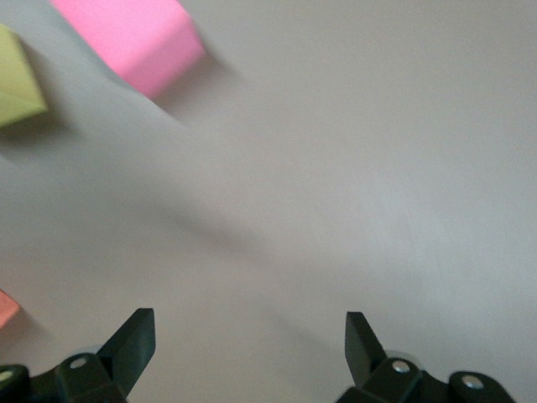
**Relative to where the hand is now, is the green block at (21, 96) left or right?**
left

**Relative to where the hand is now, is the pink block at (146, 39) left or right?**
left

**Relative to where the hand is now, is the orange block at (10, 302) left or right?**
left

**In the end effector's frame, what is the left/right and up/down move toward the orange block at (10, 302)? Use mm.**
207 to the left and 28 down

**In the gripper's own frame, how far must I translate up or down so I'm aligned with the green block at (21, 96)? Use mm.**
133 up

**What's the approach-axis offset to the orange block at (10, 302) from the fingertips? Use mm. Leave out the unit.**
102

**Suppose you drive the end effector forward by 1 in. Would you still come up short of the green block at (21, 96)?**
yes

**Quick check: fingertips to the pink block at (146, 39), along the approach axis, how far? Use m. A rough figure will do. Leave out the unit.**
0.05

